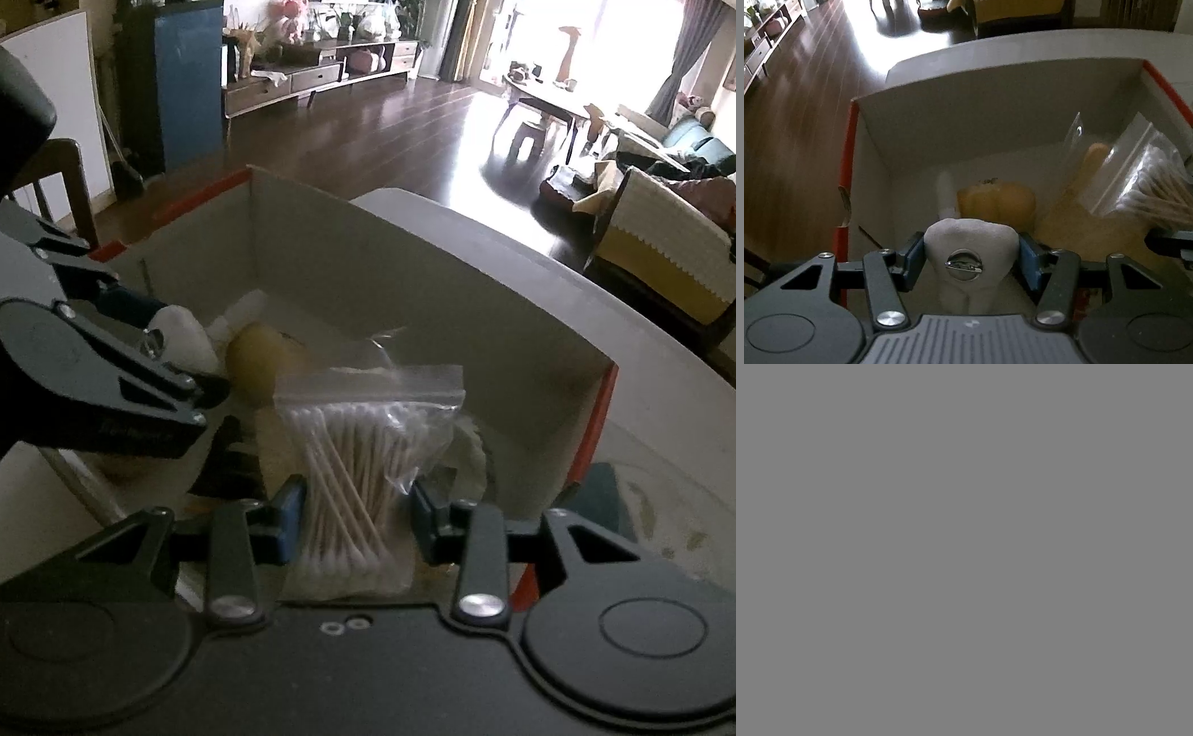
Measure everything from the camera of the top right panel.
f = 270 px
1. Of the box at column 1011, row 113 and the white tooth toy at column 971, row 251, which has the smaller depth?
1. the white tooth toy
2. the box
1
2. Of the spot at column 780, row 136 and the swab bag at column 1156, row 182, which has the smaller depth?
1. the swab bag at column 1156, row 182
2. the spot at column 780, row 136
1
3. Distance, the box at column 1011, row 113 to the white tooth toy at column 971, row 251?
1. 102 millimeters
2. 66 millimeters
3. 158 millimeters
3
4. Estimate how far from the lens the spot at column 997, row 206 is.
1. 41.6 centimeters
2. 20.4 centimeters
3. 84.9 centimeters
2
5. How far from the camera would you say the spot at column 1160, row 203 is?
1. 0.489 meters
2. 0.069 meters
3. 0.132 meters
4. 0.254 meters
3
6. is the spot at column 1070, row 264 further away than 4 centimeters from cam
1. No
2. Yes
2
